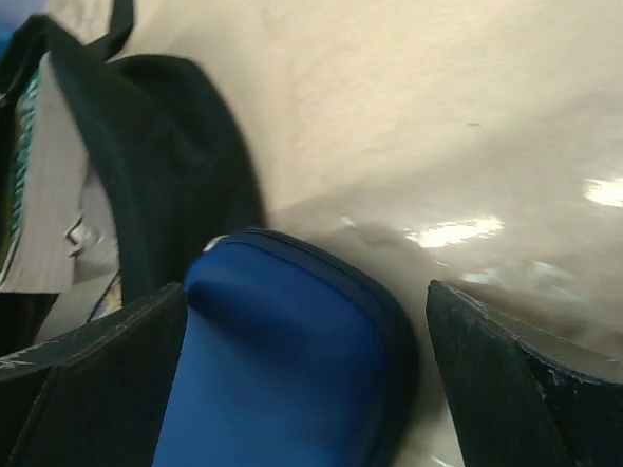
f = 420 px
Can you tell if the spot at pixel (280, 210) is more than 10 centimetres away from the camera? Return a boolean. Answer: True
Which is farther from the spot the photo was taken from, the spot at pixel (367, 40) or the spot at pixel (220, 221)? Answer: The spot at pixel (220, 221)
The spot at pixel (367, 40) is how far from the spot at pixel (253, 109)? No need to be exact. Answer: 8 centimetres
What's the z-distance of the spot at pixel (288, 303) from the camera? No need to be exact. Answer: 14 centimetres
How far does the camera sit from the spot at pixel (336, 106)? No need to be exact. Answer: 19 centimetres
